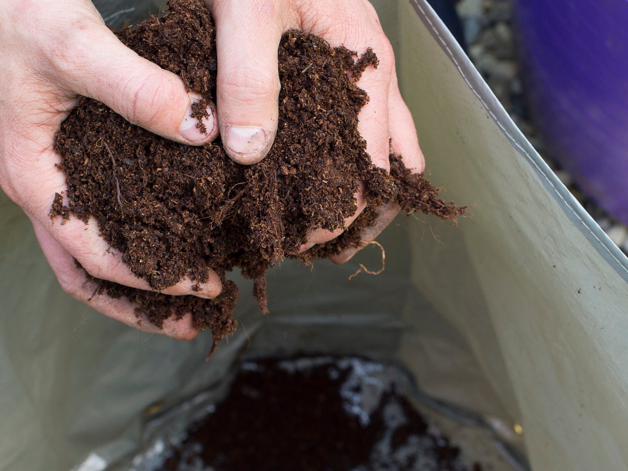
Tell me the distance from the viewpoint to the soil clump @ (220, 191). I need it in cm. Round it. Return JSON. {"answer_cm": 45}
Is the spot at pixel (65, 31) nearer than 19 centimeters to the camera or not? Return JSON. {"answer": false}
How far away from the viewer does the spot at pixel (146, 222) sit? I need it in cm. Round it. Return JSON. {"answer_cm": 45}
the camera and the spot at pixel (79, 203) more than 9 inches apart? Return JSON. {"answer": true}
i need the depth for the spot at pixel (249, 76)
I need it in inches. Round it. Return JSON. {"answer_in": 17}
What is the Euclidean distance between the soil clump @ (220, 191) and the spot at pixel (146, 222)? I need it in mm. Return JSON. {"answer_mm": 32}
